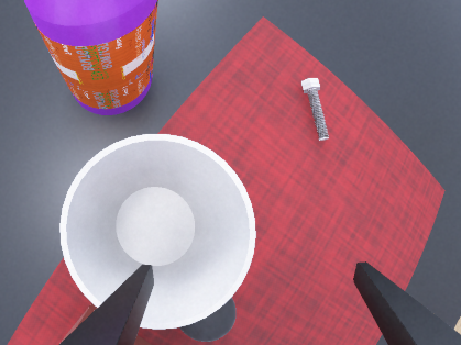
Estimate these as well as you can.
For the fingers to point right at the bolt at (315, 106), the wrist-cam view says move up.
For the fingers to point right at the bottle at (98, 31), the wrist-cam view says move up.
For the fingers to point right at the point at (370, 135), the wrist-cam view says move up.
